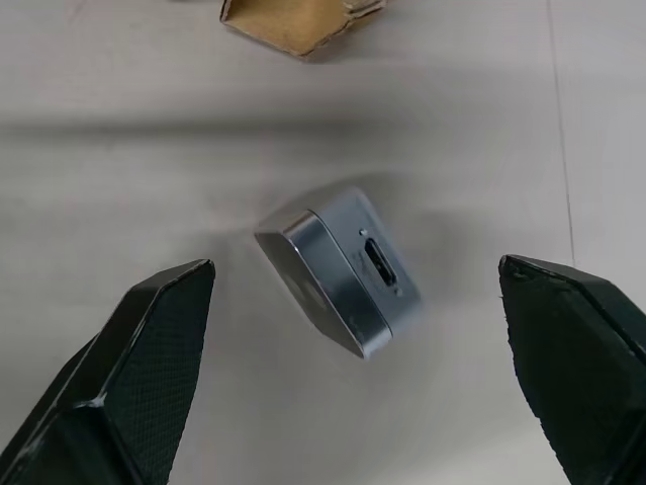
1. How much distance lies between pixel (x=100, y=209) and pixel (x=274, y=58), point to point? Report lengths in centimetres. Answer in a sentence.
A string stretched from pixel (x=100, y=209) to pixel (x=274, y=58) would measure 6.8 cm.
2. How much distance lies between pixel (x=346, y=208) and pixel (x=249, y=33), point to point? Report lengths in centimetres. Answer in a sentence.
A string stretched from pixel (x=346, y=208) to pixel (x=249, y=33) would measure 5.8 cm.
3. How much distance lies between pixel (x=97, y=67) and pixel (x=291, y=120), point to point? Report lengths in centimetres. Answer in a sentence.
A string stretched from pixel (x=97, y=67) to pixel (x=291, y=120) would measure 5.5 cm.
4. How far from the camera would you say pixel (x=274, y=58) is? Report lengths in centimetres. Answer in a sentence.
The distance from the camera to pixel (x=274, y=58) is 12.2 cm.
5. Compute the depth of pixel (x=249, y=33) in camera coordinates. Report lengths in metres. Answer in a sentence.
The z-distance from the camera to pixel (x=249, y=33) is 0.111 m.
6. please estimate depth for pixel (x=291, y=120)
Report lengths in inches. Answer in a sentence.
From the viewpoint of this photo, pixel (x=291, y=120) is 4.9 in away.
